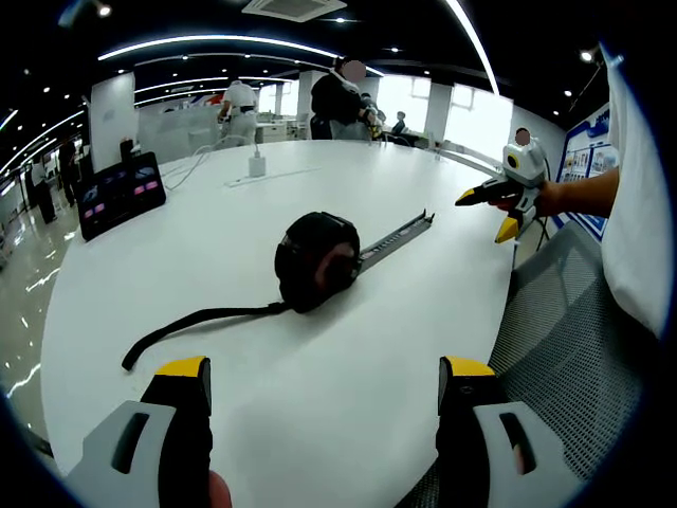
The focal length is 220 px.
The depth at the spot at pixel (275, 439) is 11.4 cm.
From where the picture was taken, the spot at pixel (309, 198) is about 45.0 cm away.
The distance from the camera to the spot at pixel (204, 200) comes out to 41.2 cm.
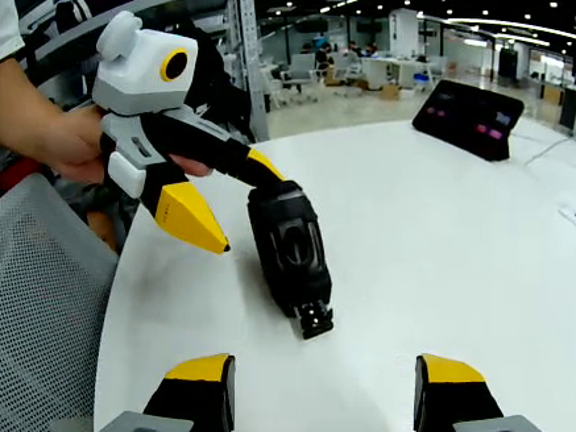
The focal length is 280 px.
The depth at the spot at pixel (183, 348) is 19.7 cm.
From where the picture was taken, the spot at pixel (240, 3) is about 75.3 cm away.
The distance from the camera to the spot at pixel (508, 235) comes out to 23.8 cm.
